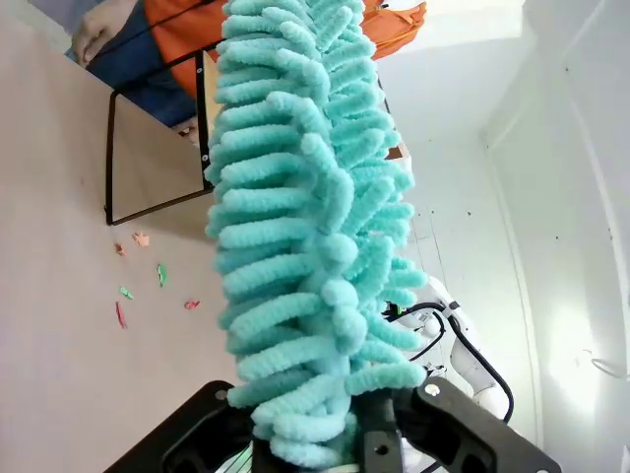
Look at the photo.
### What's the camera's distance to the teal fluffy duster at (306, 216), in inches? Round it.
4 in.

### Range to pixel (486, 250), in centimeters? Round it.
352 cm.

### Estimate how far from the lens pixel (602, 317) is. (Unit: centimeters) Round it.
197 cm.

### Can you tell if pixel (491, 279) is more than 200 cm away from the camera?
Yes.

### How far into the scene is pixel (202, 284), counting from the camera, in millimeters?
616 mm.

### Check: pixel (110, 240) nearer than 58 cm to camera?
Yes.

